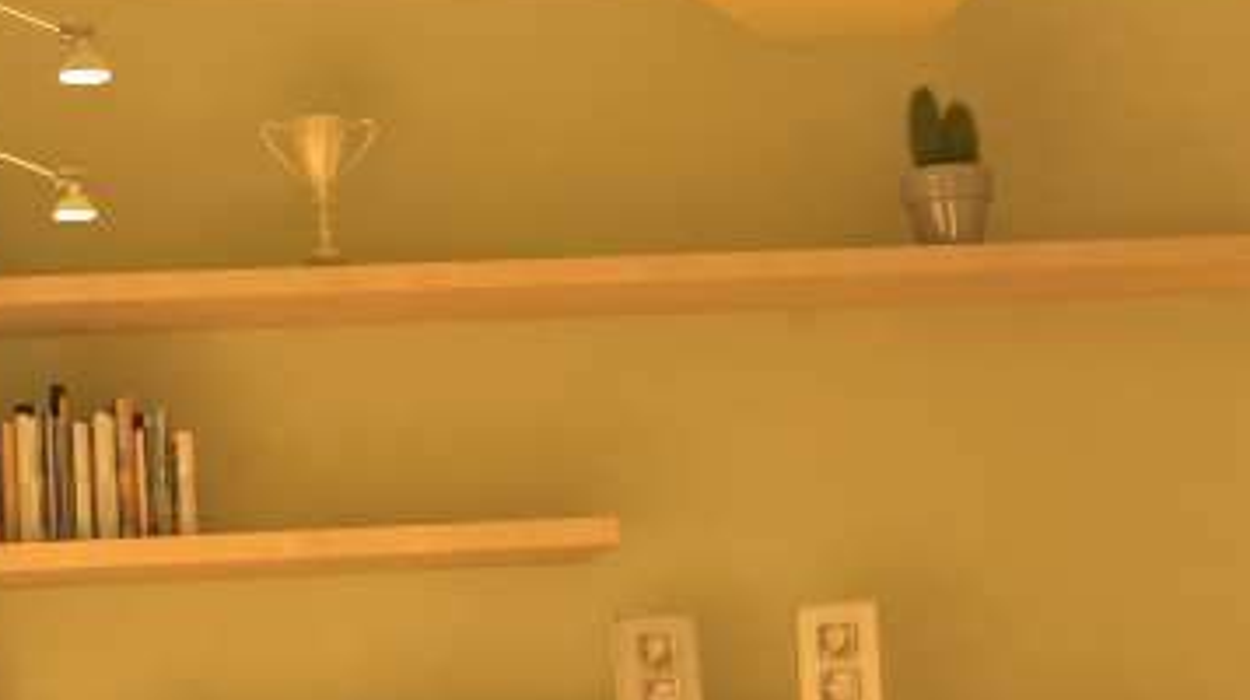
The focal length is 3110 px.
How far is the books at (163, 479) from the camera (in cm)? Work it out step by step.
Opposite edges: (164, 408), (164, 535)
Real span ~ 19.5 cm
Span in pixels = 535 - 408 = 127 px
Distance = focal length * real span / span in pixels = 3110 * 19.5 / 127 = 477.5 cm
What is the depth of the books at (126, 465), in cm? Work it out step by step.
Opposite edges: (125, 393), (134, 536)
Real span ~ 22.1 cm
Span in pixels = sqrt((134 - 125)**2 + (536 - 393)**2) = 143 px
Distance = focal length * real span / span in pixels = 3110 * 22.1 / 143 = 480.6 cm
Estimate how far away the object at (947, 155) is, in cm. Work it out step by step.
Opposite edges: (929, 88), (929, 245)
Real span ~ 25.1 cm
Span in pixels = 245 - 88 = 157 px
Distance = focal length * real span / span in pixels = 3110 * 25.1 / 157 = 497.2 cm
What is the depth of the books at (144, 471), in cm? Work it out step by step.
Opposite edges: (136, 406), (149, 536)
Real span ~ 20.0 cm
Span in pixels = sqrt((149 - 136)**2 + (536 - 406)**2) = 131 px
Distance = focal length * real span / span in pixels = 3110 * 20.0 / 131 = 474.8 cm
